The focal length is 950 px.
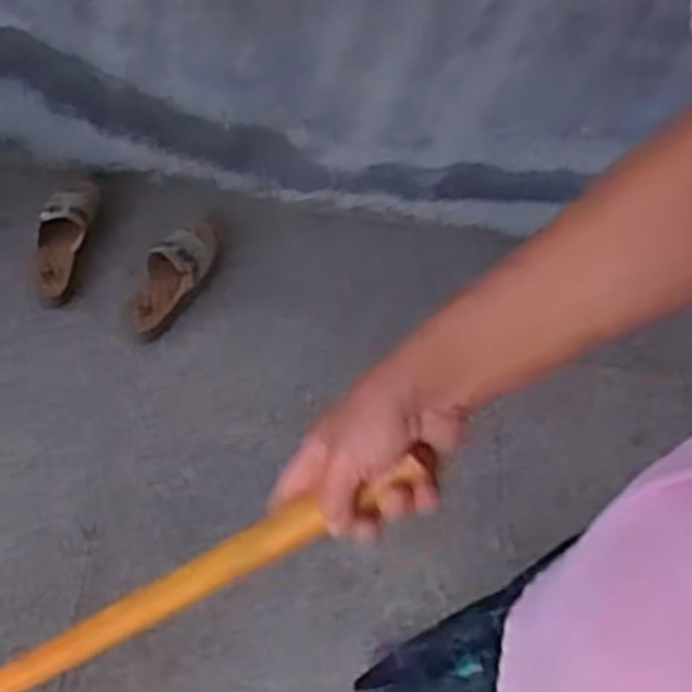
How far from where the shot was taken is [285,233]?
1.574 metres

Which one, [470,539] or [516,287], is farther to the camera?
[470,539]

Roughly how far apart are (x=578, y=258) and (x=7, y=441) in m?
1.042

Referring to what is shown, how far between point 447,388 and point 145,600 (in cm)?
26.7

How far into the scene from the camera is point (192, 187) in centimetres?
161.5

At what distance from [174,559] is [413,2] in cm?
79.8

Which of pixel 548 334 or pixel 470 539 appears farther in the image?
pixel 470 539

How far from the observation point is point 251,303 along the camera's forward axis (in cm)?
151.7

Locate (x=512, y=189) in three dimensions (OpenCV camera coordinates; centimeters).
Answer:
(24.3, -23.8, 153.3)

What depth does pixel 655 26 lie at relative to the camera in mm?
1308

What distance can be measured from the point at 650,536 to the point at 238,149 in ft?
3.869

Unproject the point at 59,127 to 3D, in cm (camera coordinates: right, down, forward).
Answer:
(-45.9, -35.1, 147.5)

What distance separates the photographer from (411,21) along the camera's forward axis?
127.3cm

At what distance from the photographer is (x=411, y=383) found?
1.764 ft

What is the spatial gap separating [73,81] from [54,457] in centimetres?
56.9

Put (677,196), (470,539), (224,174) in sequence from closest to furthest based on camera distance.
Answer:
1. (677,196)
2. (470,539)
3. (224,174)

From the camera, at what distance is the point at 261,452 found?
139.4 cm

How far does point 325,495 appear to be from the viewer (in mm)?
552

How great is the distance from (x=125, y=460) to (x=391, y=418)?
2.955 feet

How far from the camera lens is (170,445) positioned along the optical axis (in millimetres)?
1385

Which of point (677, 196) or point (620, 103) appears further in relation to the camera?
point (620, 103)

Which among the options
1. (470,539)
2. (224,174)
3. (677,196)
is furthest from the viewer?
(224,174)

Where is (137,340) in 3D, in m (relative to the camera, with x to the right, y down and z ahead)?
(-0.326, -0.008, 1.439)
